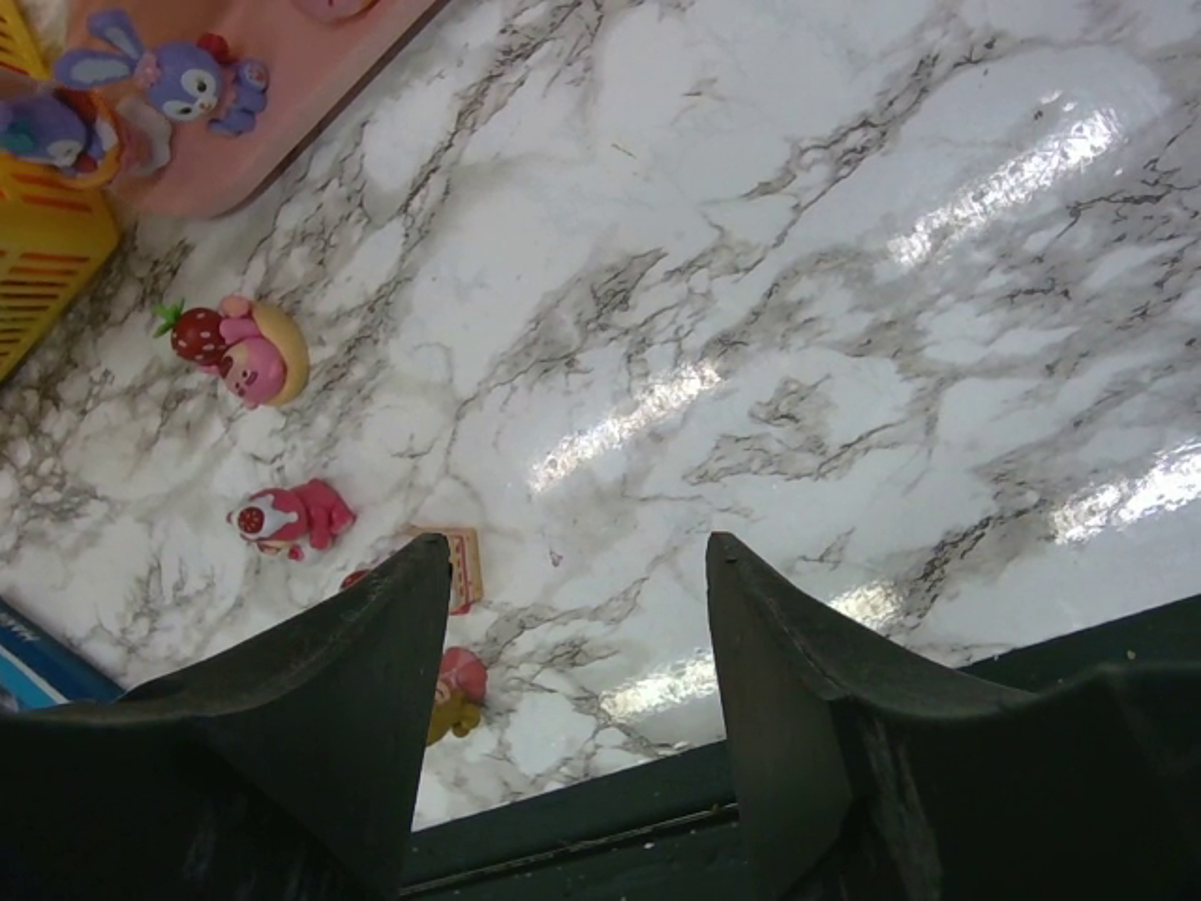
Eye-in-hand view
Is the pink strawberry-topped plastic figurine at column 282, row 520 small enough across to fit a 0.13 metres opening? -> yes
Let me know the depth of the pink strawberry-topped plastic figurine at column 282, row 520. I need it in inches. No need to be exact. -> 15 inches
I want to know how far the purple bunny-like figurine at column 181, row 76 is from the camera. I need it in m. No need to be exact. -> 0.33 metres
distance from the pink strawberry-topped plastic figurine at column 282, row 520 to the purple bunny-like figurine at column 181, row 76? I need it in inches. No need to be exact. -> 8 inches
